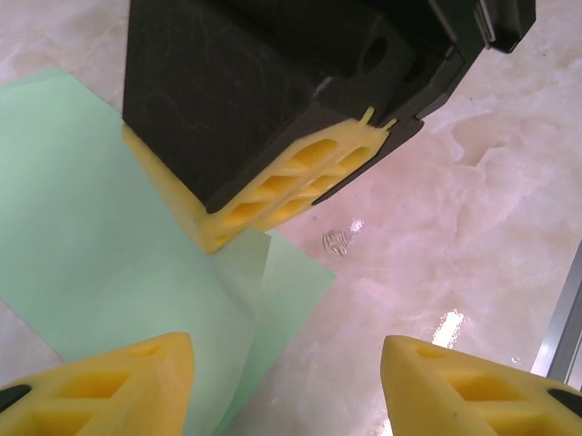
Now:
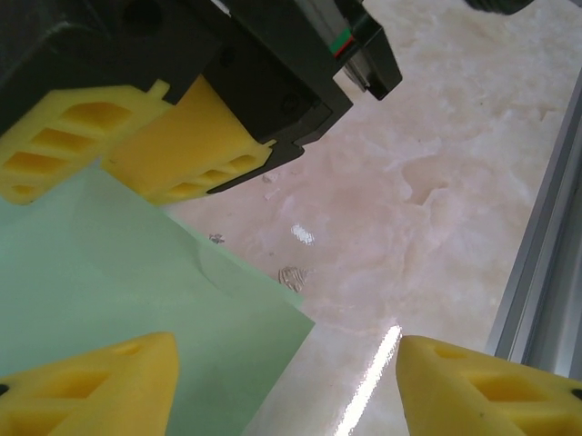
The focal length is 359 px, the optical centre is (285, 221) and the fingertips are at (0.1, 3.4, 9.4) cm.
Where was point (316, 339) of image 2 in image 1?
[362, 302]
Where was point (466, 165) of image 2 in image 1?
[526, 122]
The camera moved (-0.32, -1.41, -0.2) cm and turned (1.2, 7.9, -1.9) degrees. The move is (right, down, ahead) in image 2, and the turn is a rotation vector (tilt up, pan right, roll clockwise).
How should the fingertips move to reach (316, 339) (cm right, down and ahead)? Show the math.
In image 1: (362, 302)
Lens distortion: small
Without the rotation = (362, 302) rotated by (-1.2, -7.9, 1.9) degrees = (309, 310)
Shift in y = 310 - 339 = -29 px
Pixels from centre = 310 - 221 = 89 px
Depth = (focal length × move down - pixels from centre × move ahead) / shift = (359 × (-1.41) - 89 × (-0.2)) / (-29) = (-506.19 - (-17.8)) / (-29) = -488.39 / (-29) = 16.8 cm
Right of the camera = (x - centre x) × depth / focal length = (316 - 285) × 16.8 / 359 = 1.5 cm
Down from the camera = (y - centre y) × depth / focal length = (339 - 221) × 16.8 / 359 = 5.5 cm
From the fingertips = (right, down, depth) - fingertips = (1.5, 5.5, 16.8) - (0.1, 3.4, 9.4) = (1.4, 2.1, 7.4) cm
Would the fingertips close on that exact spot? no
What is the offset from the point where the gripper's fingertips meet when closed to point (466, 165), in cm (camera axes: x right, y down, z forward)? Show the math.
In image 1: (526, 122)
Lens distortion: small
Without the rotation = (526, 122) rotated by (-1.2, -7.9, 1.9) degrees = (462, 144)
Shift in y = 144 - 165 = -21 px
Pixels from centre = 144 - 221 = -77 px
Depth = (focal length × move down - pixels from centre × move ahead) / shift = (359 × (-1.41) - (-77) × (-0.2)) / (-21) = (-506.19 - 15.4) / (-21) = -521.59 / (-21) = 24.8 cm
Right of the camera = (x - centre x) × depth / focal length = (466 - 285) × 24.8 / 359 = 12.5 cm
Down from the camera = (y - centre y) × depth / focal length = (165 - 221) × 24.8 / 359 = -3.9 cm
From the fingertips = (right, down, depth) - fingertips = (12.5, -3.9, 24.8) - (0.1, 3.4, 9.4) = (12.4, -7.3, 15.4) cm
Would the fingertips close on that exact spot? no
